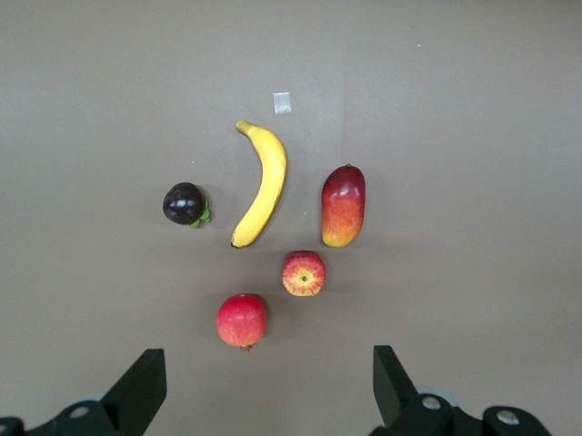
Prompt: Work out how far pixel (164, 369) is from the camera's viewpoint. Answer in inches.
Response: Pixel (164, 369) sits about 6.2 inches away.

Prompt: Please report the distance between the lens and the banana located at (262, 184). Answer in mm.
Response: About 515 millimeters.

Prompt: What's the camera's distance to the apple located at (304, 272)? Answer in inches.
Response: The camera is 19.9 inches from the apple located at (304, 272).

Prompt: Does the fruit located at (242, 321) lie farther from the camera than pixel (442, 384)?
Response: no

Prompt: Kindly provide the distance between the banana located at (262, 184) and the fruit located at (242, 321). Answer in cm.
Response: roughly 20.2 centimeters

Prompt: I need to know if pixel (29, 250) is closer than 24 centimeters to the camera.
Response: no

